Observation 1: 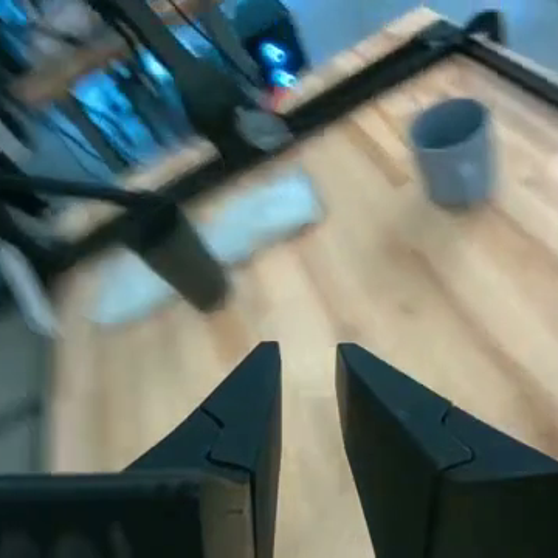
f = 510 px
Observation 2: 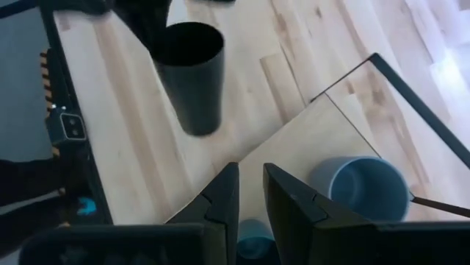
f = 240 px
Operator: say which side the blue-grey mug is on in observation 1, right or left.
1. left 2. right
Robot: 2.
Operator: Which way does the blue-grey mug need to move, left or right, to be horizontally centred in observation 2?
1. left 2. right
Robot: 1.
